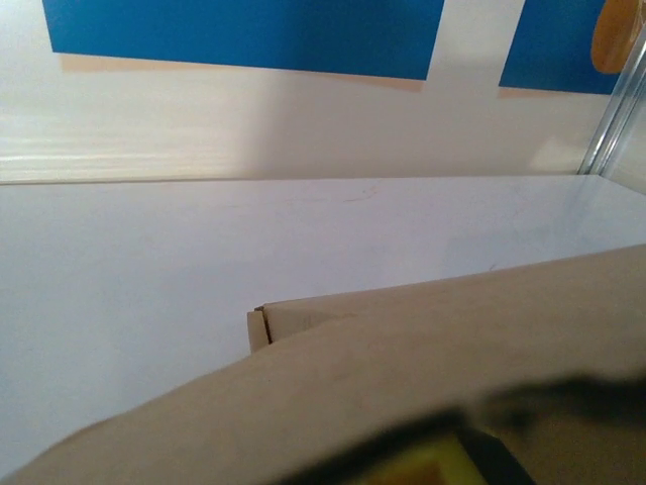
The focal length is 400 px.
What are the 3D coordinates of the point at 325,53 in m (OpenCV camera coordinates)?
(0.002, -0.217, 0.454)

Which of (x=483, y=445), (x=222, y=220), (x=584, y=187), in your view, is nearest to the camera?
(x=483, y=445)

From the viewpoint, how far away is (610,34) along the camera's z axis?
592 millimetres

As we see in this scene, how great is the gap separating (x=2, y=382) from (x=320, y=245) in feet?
0.801

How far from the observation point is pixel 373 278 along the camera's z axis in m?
0.333

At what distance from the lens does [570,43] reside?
0.574m

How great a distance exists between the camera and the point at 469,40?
1.682ft

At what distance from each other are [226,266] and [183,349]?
0.094 m

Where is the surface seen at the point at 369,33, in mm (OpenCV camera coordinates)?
(54, -243, 462)

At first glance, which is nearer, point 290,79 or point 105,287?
point 105,287

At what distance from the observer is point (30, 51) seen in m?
0.359

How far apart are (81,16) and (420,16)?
1.189ft

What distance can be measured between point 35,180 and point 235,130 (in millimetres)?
215

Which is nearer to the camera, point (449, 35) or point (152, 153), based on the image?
point (152, 153)

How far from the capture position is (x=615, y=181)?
2.281ft

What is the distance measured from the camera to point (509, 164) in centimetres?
64.9

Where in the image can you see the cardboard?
(424,343)

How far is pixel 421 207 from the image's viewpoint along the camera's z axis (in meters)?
0.473
